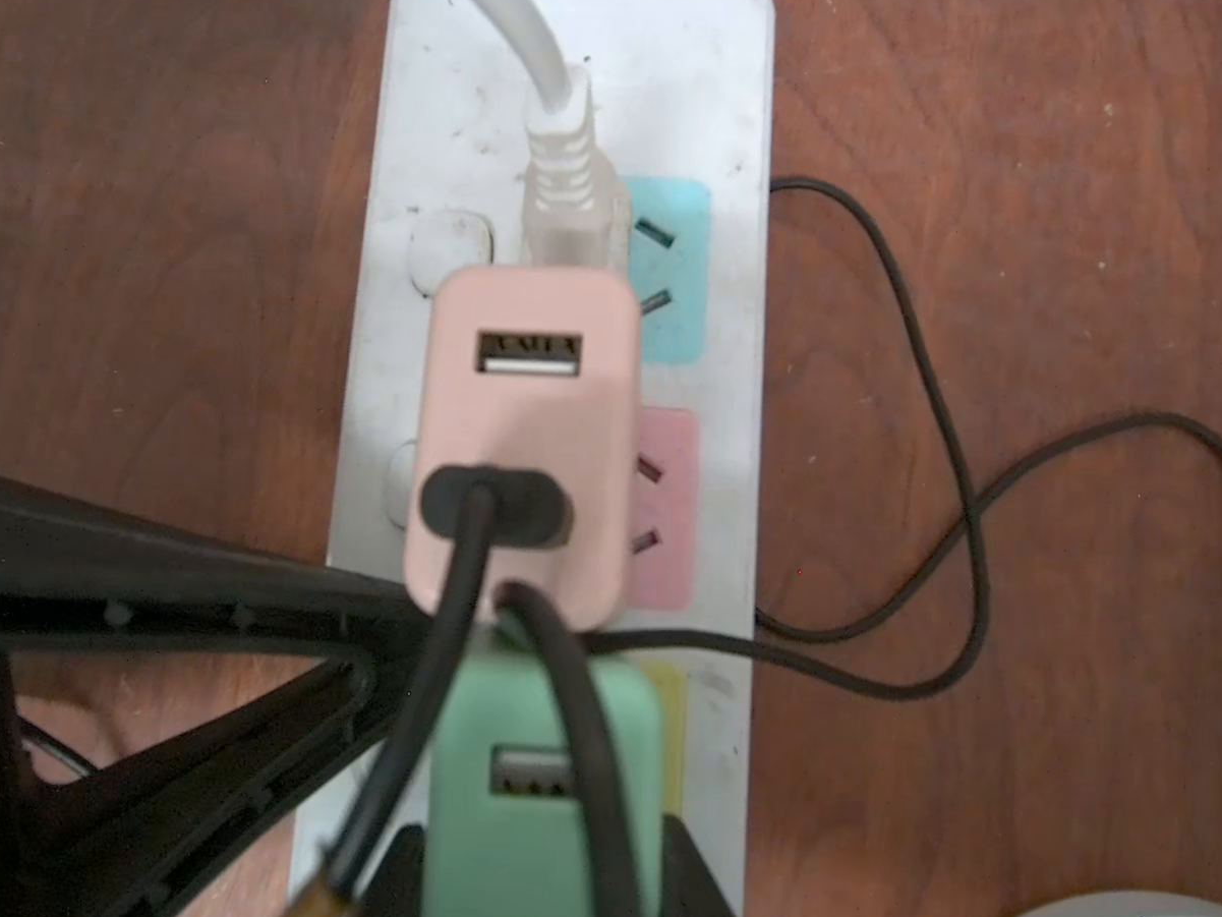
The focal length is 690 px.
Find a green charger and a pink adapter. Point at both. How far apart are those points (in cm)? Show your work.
Green charger: pixel (504, 820), depth ~ 7.2 cm
Pink adapter: pixel (530, 396), depth ~ 8.0 cm
Difference in the image plane ~ 4.2 cm
Depth difference = 8.0 - 7.2 = 0.8 cm
Straight-line distance = sqrt(difference in the image plane**2 + depth difference**2) = sqrt(4.2**2 + 0.8**2) = 4.3 cm
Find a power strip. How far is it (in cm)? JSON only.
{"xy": [666, 36], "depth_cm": 13.6}
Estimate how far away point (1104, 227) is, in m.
0.161
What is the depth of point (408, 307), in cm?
13.8
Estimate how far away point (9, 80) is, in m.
0.169
